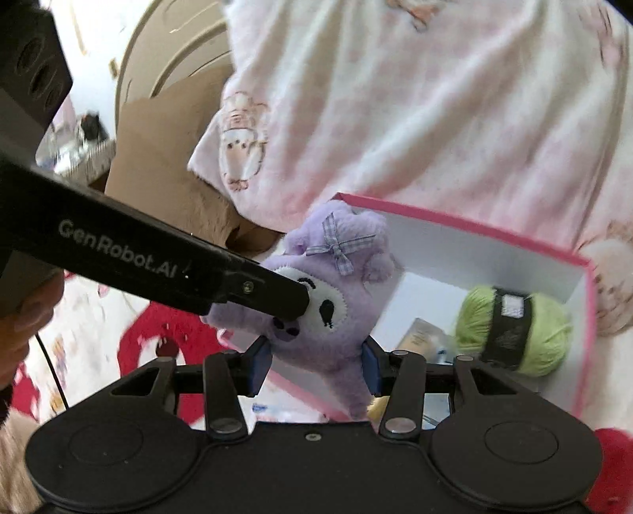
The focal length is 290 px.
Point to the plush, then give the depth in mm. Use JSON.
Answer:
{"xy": [328, 293], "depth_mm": 125}

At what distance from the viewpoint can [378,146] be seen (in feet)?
0.950

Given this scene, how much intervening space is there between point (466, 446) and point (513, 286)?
0.270 m

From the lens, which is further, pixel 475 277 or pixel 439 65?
pixel 475 277

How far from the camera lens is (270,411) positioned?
10.86 inches

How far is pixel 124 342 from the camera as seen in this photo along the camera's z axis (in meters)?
0.404

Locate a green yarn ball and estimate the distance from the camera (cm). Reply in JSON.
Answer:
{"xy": [514, 329], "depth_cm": 20.5}

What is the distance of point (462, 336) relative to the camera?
232mm

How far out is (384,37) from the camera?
0.709 ft

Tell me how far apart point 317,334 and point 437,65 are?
0.864 ft

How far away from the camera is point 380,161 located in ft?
0.970

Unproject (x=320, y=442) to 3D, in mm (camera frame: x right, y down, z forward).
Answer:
(1, 35, 54)

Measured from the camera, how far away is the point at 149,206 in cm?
56.4

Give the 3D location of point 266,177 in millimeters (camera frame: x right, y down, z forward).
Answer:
(-63, -127, 374)

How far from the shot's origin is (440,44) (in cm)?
19.3

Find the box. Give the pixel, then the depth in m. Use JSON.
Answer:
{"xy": [454, 226], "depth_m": 0.259}

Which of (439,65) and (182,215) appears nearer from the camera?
(439,65)

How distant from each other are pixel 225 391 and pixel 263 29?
38.2cm

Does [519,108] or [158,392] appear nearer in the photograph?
[158,392]

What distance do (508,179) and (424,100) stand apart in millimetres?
110

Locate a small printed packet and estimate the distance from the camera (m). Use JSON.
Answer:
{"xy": [419, 335], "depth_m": 0.271}
